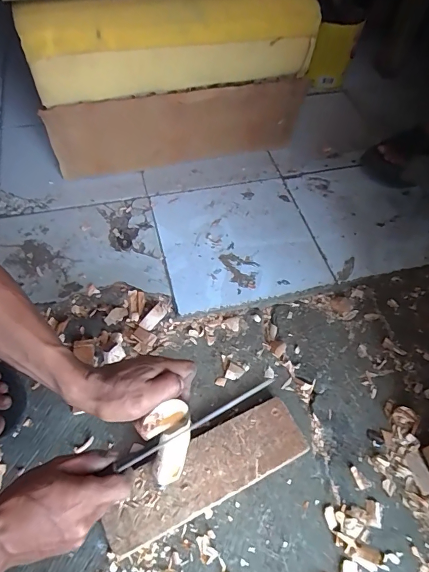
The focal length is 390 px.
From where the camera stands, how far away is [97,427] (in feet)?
1.806

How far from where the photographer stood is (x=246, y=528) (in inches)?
19.22

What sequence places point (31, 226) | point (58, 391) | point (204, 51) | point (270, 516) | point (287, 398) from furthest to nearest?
point (31, 226), point (204, 51), point (287, 398), point (270, 516), point (58, 391)

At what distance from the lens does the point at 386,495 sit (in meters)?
0.514

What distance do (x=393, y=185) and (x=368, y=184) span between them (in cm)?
5.2

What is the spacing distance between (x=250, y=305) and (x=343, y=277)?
0.600ft

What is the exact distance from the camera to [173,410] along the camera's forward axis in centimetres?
40.9

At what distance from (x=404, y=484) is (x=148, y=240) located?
1.842 ft

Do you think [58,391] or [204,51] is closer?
[58,391]

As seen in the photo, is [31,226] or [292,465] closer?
[292,465]

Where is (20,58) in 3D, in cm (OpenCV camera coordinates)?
(-49.0, -57.5, 97.3)

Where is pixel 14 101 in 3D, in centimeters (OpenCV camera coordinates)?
(-49.2, -45.6, 95.1)

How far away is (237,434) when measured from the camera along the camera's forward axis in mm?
528

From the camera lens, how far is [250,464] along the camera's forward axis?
19.93 inches

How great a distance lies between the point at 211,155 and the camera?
2.764 ft

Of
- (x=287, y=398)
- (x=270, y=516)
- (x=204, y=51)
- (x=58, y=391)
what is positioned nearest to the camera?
(x=58, y=391)

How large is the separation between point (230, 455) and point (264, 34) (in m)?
0.680

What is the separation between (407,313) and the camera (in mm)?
683

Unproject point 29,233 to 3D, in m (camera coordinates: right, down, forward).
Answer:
(-0.346, -0.099, 0.722)

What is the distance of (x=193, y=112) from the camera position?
2.473 feet

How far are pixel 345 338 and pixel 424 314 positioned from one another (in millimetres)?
158

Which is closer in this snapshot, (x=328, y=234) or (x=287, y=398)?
(x=287, y=398)

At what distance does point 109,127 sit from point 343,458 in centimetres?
68.7
